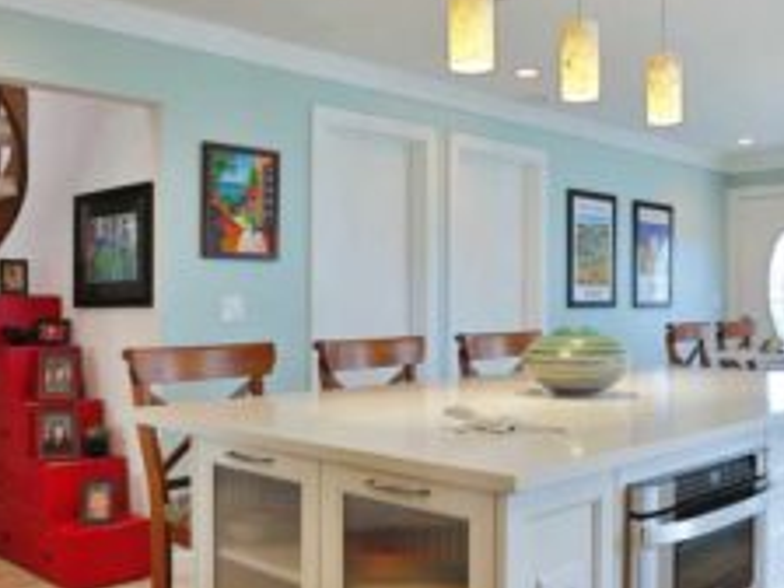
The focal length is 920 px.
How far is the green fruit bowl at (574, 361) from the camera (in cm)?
250.8
